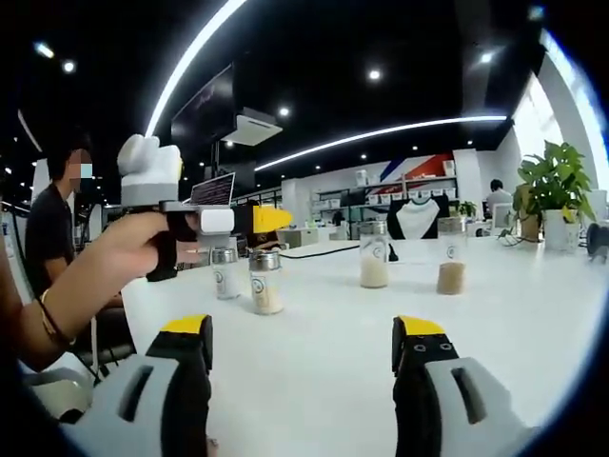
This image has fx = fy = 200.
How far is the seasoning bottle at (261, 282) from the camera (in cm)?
27.1
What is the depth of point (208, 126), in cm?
72.2
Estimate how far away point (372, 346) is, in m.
0.170
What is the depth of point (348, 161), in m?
5.381
